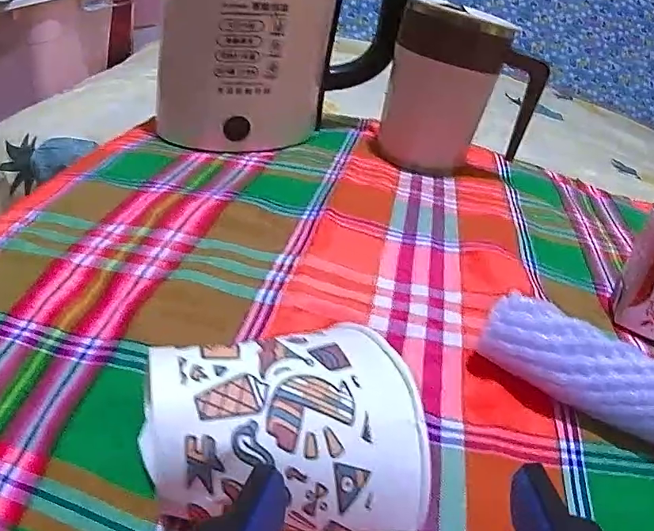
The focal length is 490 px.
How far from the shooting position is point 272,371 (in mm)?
136

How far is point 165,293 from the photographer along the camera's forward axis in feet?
0.688

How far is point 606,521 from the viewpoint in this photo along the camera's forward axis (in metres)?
0.136

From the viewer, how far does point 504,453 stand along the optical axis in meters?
0.160

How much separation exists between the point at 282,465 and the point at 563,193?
372mm

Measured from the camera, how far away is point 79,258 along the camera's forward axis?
0.225 meters

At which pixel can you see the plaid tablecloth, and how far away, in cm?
(86,293), 20.5 cm

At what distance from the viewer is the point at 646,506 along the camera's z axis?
0.465 ft

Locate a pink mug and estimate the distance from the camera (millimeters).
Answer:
(442, 80), 337 millimeters

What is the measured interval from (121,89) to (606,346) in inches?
31.32

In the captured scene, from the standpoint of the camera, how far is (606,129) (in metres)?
1.147

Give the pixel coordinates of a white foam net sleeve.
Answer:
(601, 388)

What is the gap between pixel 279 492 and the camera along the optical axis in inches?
4.14

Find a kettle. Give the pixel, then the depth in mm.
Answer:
(245, 40), 321 mm

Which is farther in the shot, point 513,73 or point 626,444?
point 513,73

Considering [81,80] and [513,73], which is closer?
[81,80]

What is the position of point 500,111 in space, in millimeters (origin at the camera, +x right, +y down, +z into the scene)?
(366, -351, 996)

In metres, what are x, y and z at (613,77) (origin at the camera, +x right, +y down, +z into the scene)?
(0.862, -0.636, 1.273)

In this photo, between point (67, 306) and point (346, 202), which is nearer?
point (67, 306)

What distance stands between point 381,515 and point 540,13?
1.495 m

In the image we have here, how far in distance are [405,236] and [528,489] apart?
0.657 ft

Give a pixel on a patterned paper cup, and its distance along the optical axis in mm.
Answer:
[292,428], 124 mm
